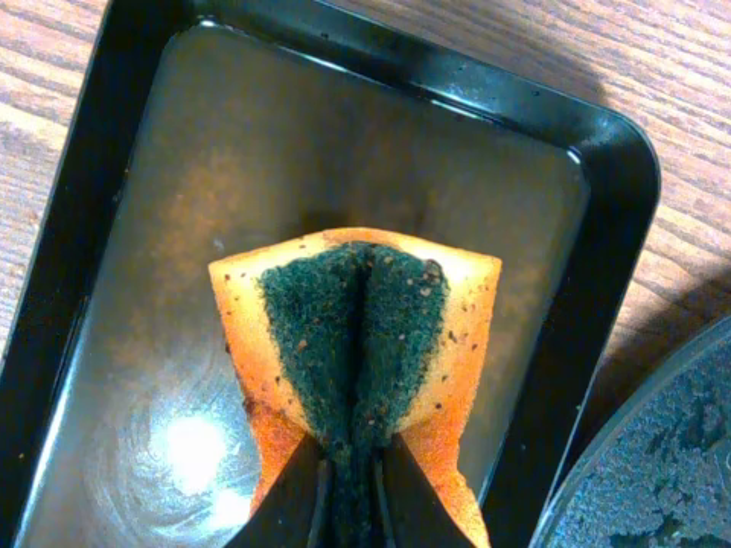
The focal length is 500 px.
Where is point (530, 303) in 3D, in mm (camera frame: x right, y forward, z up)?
(67, 204, -12)

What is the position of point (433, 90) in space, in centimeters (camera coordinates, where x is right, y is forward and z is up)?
(2.6, 18.8, 7.0)

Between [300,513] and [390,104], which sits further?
[390,104]

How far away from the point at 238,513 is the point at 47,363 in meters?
0.094

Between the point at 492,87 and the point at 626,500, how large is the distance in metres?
0.183

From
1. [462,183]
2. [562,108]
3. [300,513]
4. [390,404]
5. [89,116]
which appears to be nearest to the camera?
[300,513]

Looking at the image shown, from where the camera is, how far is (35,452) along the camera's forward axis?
0.600 ft

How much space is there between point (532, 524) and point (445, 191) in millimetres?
127

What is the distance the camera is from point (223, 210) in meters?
0.188

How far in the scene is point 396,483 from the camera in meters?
0.069

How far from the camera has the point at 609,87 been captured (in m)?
0.205

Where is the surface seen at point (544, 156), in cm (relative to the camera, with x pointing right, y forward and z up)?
(7.1, 19.8, 4.7)

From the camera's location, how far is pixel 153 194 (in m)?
0.184

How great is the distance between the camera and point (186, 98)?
182mm

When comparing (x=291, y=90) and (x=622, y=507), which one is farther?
(x=622, y=507)

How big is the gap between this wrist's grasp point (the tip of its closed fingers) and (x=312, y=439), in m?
0.017

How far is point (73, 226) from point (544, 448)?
0.598 feet

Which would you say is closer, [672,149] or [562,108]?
[562,108]

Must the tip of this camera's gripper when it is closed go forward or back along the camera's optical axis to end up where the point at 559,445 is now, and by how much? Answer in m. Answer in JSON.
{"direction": "forward", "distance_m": 0.080}

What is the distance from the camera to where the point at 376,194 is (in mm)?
194

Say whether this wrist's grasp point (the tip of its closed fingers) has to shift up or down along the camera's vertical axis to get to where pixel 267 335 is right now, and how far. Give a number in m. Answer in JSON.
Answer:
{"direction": "up", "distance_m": 0.023}

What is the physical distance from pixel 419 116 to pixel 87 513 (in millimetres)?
204

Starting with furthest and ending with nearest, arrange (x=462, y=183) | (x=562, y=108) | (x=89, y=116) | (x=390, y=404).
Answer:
(x=462, y=183), (x=562, y=108), (x=89, y=116), (x=390, y=404)

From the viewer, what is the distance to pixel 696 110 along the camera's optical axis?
0.210 meters

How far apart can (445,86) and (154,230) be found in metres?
0.122

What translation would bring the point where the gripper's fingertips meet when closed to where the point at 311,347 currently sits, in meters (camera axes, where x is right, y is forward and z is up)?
(-0.005, -0.013, 0.022)

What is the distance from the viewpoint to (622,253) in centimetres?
17.5
